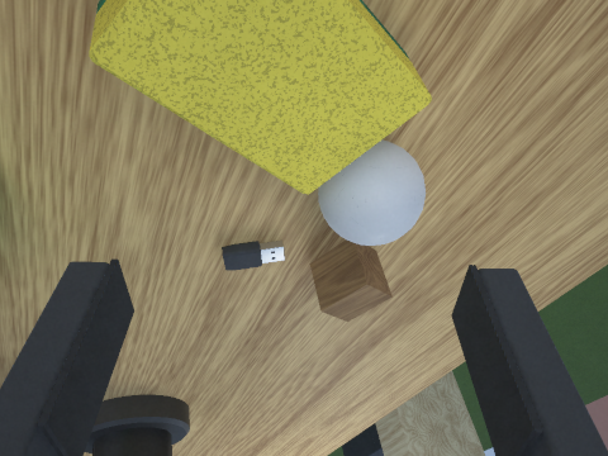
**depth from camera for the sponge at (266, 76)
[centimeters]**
Roughly 13.0 cm from the viewpoint.

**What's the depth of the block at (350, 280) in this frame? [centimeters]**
Roughly 23.7 cm.

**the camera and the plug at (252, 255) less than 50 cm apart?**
yep

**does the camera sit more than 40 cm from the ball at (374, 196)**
nope

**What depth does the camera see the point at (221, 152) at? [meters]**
Maybe 0.186 m.

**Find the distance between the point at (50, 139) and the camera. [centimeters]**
The point at (50, 139) sits about 16.6 cm away.

